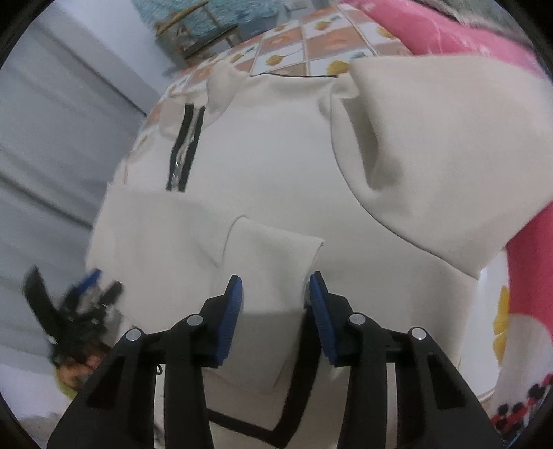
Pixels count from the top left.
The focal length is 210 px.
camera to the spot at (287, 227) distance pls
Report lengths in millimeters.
150mm or so.
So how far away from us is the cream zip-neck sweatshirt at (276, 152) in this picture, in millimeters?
Roughly 185mm from the viewpoint.
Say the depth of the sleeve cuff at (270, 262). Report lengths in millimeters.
It's roughly 132mm from the lens.
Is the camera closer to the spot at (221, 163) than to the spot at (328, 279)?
No
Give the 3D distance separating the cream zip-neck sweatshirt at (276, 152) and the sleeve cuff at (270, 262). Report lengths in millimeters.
My estimate is 105mm.
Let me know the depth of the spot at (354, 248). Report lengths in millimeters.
Depth: 118mm.
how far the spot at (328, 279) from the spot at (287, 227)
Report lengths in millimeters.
That's roughly 48mm.
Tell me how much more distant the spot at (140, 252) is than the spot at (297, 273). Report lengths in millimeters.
88mm.
